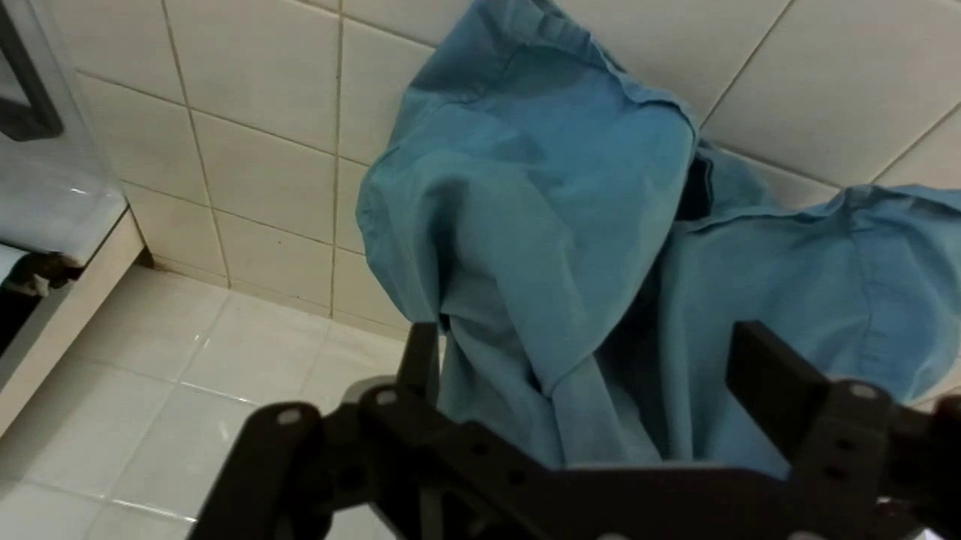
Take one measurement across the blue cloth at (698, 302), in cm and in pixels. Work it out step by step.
True size ≈ 27.4 cm
Endpoints: (381, 156), (911, 400)
Size in pixels = √((911 - 381)² + (400 - 156)²) = 583 px
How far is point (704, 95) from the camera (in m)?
0.311
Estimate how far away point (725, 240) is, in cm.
25.0
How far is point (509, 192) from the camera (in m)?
0.235
